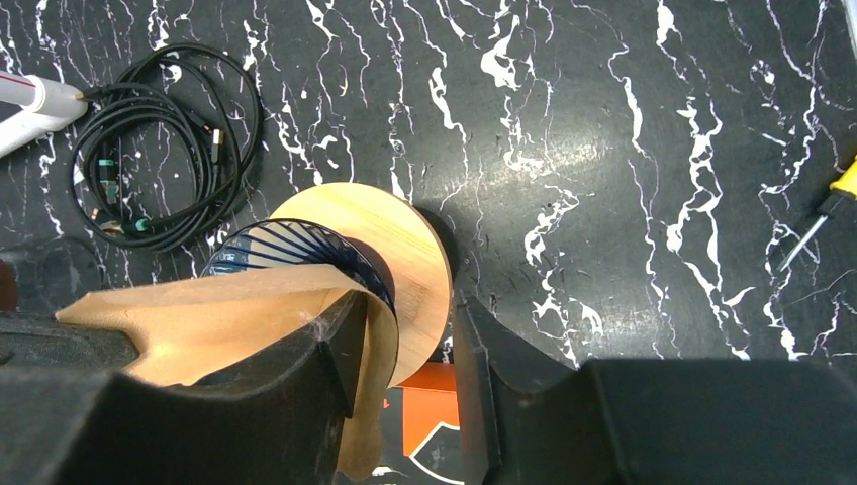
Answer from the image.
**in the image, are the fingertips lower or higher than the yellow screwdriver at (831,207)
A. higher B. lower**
B.

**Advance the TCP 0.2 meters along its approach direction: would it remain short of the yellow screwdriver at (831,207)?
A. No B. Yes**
A.

